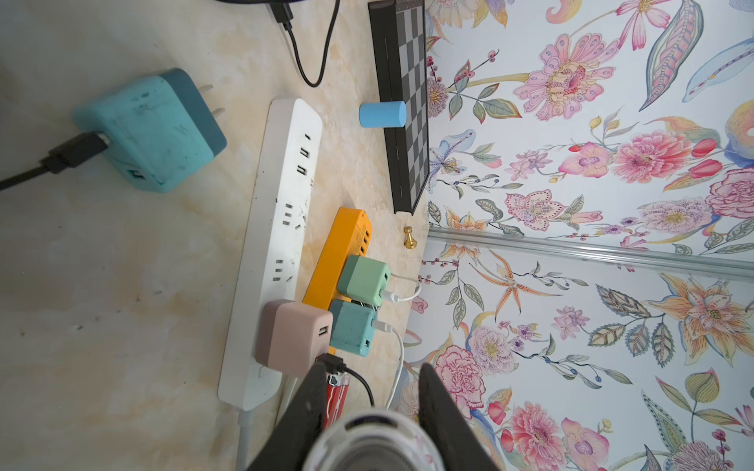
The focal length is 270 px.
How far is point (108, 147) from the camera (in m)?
0.115
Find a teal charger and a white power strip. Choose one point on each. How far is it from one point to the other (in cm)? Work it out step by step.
Teal charger: at (155, 120), depth: about 11.9 cm
White power strip: at (273, 244), depth: about 19.7 cm
Gap in the image plane: about 6.1 cm
Depth gap = 19.7 - 11.9 = 7.8 cm
Straight-line distance = sqrt(gap in the image plane^2 + depth gap^2) = sqrt(6.1^2 + 7.8^2) = 9.9 cm
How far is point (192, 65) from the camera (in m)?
0.155
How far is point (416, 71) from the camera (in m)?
0.448
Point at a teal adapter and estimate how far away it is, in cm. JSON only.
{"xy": [352, 336], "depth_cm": 24.7}
